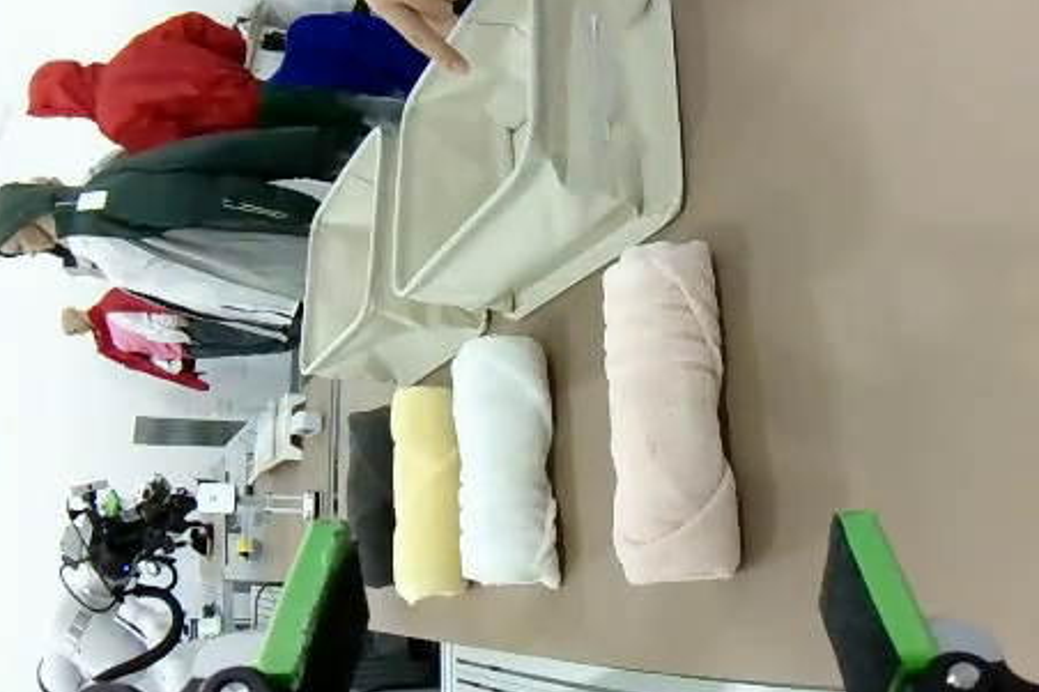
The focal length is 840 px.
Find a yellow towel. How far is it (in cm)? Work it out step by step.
Position in the image: (426, 444)
Edge pixels: (419, 386), (430, 593)
Size in pixels = √((430 - 419)² + (593 - 386)²) = 207 px
True size ≈ 20.9 cm
Depth = focal length × true size / size in pixels = 840 × 20.9 / 207 = 84.8 cm
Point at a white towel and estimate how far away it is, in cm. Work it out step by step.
Position in the image: (502, 391)
Edge pixels: (498, 336), (511, 581)
Size in pixels = √((511 - 498)² + (581 - 336)²) = 245 px
True size ≈ 20.4 cm
Depth = focal length × true size / size in pixels = 840 × 20.4 / 245 = 69.9 cm
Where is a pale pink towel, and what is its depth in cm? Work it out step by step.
Position in the image: (676, 511)
Edge pixels: (657, 242), (679, 579)
Size in pixels = √((679 - 657)² + (579 - 242)²) = 338 px
True size ≈ 21.1 cm
Depth = focal length × true size / size in pixels = 840 × 21.1 / 338 = 52.4 cm
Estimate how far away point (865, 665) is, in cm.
11.2
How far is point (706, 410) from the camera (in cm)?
51.1
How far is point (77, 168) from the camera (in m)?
4.417
